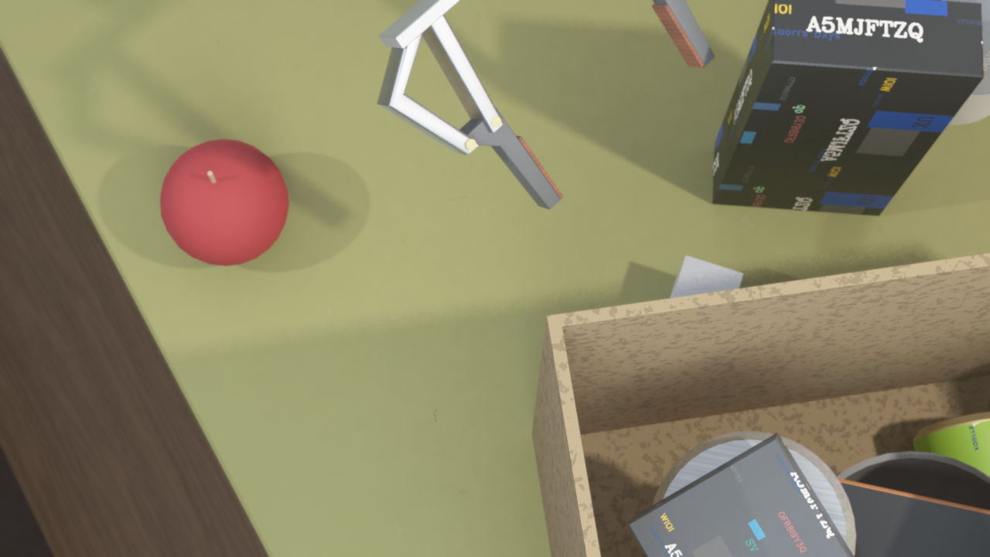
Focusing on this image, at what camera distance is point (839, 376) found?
2.229 feet

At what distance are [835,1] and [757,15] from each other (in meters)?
0.194

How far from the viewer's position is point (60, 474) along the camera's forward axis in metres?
1.466

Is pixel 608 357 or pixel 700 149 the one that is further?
pixel 700 149

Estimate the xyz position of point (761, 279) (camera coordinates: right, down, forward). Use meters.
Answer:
(0.144, 0.001, 0.754)

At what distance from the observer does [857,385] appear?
70.8 centimetres

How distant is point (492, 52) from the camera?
79.6 cm

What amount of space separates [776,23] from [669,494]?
0.688 ft

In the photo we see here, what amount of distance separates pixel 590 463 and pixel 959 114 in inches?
11.13

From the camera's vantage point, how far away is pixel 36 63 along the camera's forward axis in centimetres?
79.3

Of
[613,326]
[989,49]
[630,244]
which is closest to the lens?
[613,326]

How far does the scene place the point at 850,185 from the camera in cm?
72.6

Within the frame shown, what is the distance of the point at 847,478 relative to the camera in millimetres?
636

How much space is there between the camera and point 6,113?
1.593 m

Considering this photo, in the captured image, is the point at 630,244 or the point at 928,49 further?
the point at 630,244

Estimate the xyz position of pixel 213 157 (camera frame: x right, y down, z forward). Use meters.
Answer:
(-0.144, -0.062, 0.711)

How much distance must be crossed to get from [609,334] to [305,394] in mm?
246
